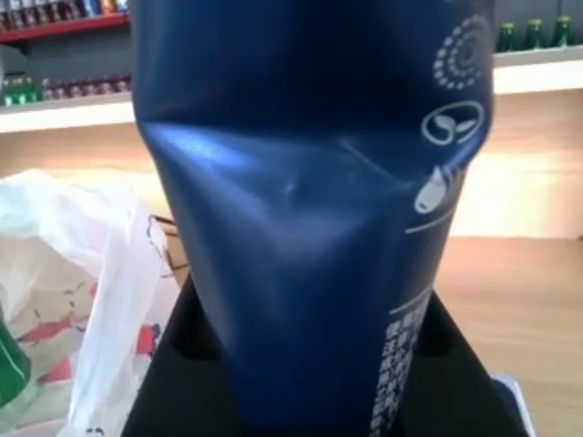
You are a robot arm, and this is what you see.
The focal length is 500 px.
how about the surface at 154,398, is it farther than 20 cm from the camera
No
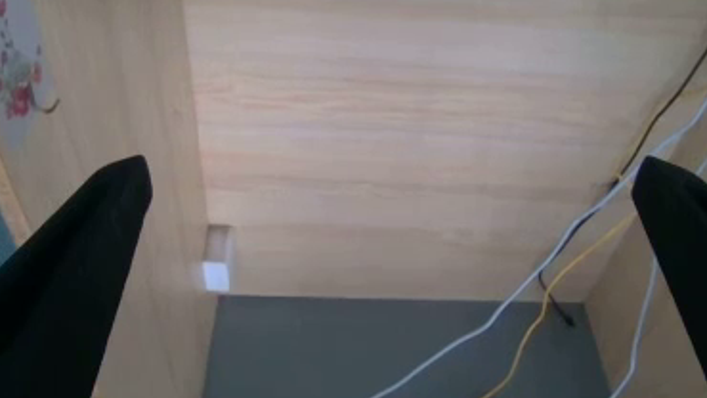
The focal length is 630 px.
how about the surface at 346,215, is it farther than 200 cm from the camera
No
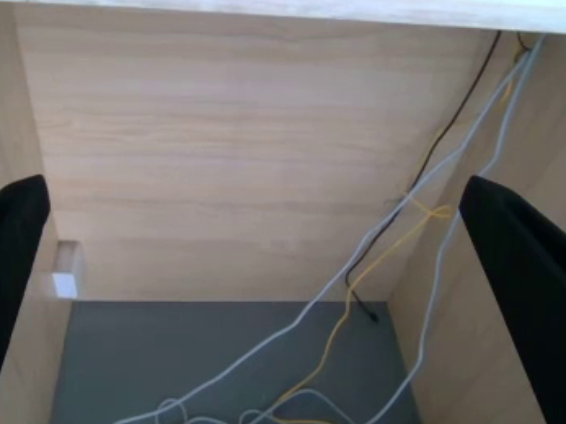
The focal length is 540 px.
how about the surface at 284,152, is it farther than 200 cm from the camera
No
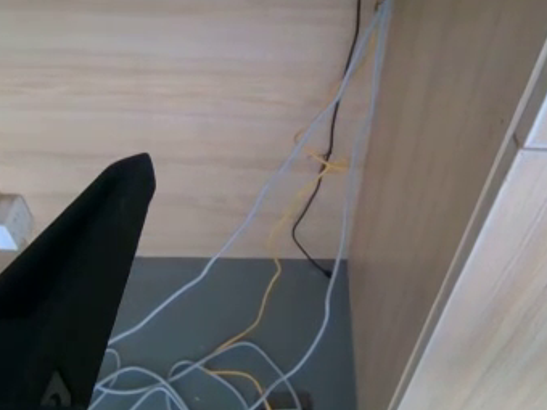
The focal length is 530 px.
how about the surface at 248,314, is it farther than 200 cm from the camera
No
